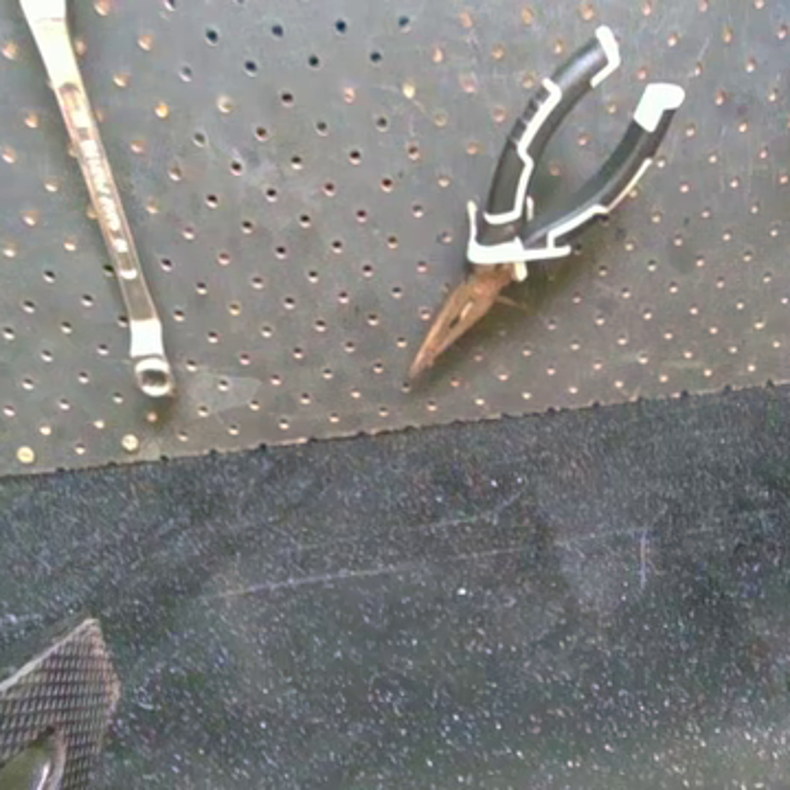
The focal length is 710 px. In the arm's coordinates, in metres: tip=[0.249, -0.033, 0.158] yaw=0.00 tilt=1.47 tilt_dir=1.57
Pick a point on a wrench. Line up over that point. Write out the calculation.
Wrench: at (58, 66)
Where the gripper would land: below the image
Offset right in the image ≈ -0.156 m
Offset up in the image ≈ 0.221 m
Image right, in the arm's axes = (cos(yaw), sin(yaw)) = (cos(0.00), sin(0.00)) = (1.000, 0.000)
Image up, in the arm's axes = (-sin(yaw), cos(yaw)) = (0.000, 1.000)
Move = offset right · image right + offset up · image up = -0.156 · (1.000, 0.000) + 0.221 · (0.000, 1.000) = (-0.156, 0.221) m
Goal = tip + move = (0.249, -0.033) + (-0.156, 0.221) = (0.093, 0.188) m
Distance to move = √((-0.156)² + 0.221²) = 0.271 m
Lined up before moving (within 0.02 m)? 0.271 ≥ 0.02, so no
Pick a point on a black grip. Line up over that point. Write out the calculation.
Black grip: at (554, 229)
Where the gripper would land: below the image
Offset right in the image ≈ 0.035 m
Offset up in the image ≈ 0.230 m
Image right, in the arm's axes = (cos(yaw), sin(yaw)) = (cos(0.00), sin(0.00)) = (1.000, 0.000)
Image up, in the arm's axes = (-sin(yaw), cos(yaw)) = (0.000, 1.000)
Move = offset right · image right + offset up · image up = 0.035 · (1.000, 0.000) + 0.230 · (0.000, 1.000) = (0.035, 0.230) m
Goal = tip + move = (0.249, -0.033) + (0.035, 0.230) = (0.284, 0.197) m
Distance to move = √(0.035² + 0.230²) = 0.233 m
Lined up before moving (within 0.02 m)? 0.233 ≥ 0.02, so no
